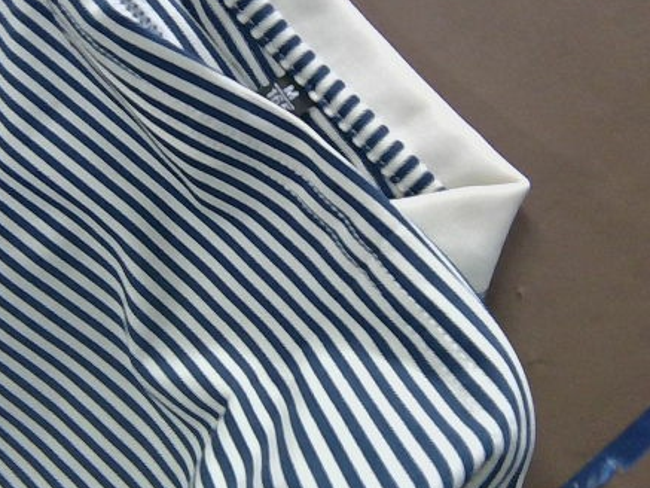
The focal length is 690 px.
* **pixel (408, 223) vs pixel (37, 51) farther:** Pixel (37, 51)
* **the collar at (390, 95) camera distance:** 22 centimeters
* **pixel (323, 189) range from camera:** 20 centimeters
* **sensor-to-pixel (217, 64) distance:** 22 centimeters
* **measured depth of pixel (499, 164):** 22 centimeters
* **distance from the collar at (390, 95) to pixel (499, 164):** 4 centimeters
